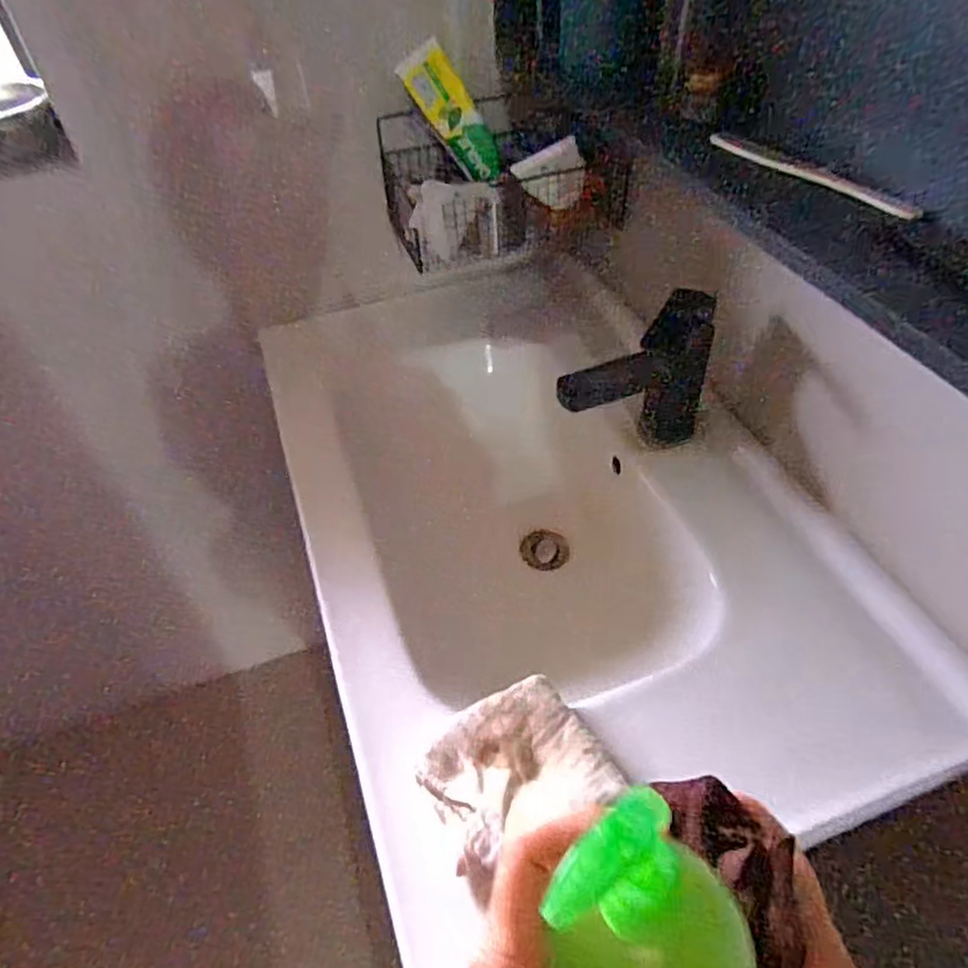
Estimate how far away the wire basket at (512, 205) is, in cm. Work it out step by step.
Endpoints: (382, 184), (631, 184)
True size ≈ 31.0 cm
Size in pixels = 631 - 382 = 249 px
Focal length ≈ 660 px
Depth = focal length · true size / size in pixels = 660 · 31.0 / 249 = 82.2 cm
